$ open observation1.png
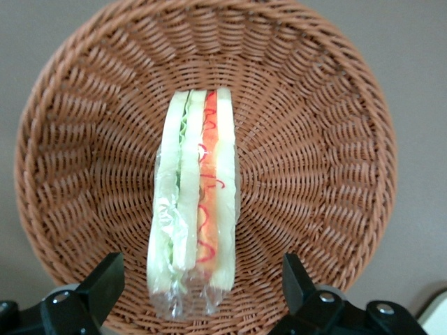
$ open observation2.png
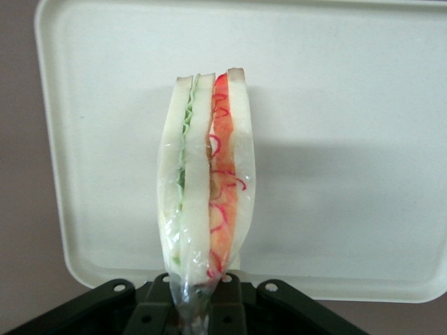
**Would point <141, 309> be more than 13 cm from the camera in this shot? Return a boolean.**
False

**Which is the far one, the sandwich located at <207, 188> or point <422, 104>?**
Point <422, 104>.

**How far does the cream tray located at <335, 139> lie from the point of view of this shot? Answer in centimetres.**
23.7 cm.

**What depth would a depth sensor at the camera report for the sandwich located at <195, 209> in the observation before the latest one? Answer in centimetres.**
15.5 cm.

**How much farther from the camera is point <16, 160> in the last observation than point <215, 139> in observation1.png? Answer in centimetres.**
6.1 cm.

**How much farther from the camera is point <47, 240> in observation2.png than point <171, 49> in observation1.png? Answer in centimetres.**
4.7 cm.

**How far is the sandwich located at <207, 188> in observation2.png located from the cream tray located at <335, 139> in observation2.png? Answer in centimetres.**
15.5 cm.

